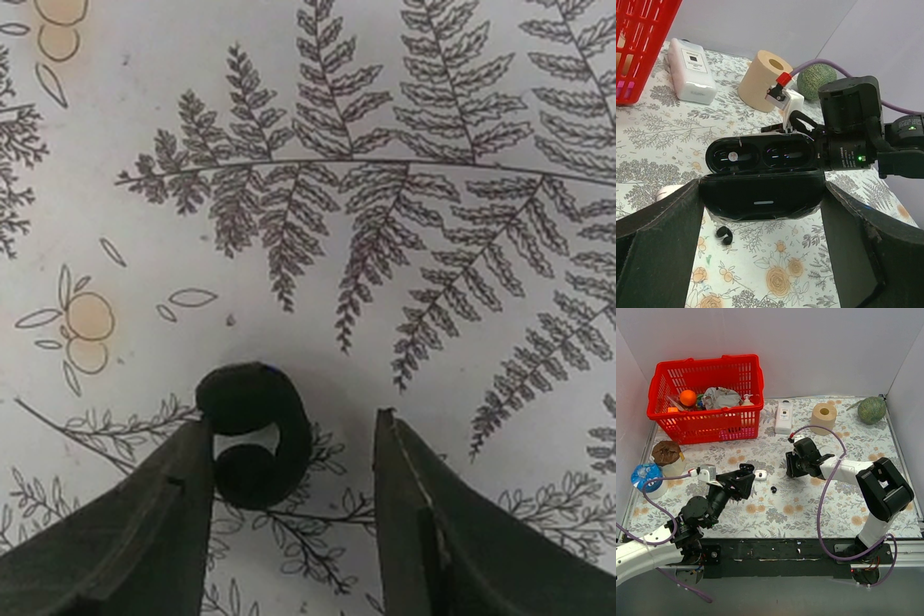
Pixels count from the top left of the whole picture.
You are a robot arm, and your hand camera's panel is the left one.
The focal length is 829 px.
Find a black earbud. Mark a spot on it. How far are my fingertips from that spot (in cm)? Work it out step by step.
Where the fingertips would meet: at (293, 437), depth ~ 14.9 cm
Black earbud: at (255, 393), depth ~ 15.5 cm
Forward = object depth - fingertip depth = 15.5 - 14.9 = 0.6 cm
Right of the fingertips ~ -0.7 cm
Down from the fingertips ~ -0.7 cm
Total distance = sqrt(forward**2 + right**2 + down**2) = sqrt(0.6**2 + (-0.7)**2 + (-0.7)**2) = 1.2 cm
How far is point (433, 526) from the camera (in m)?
0.094
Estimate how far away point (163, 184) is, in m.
0.155
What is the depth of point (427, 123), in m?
0.143
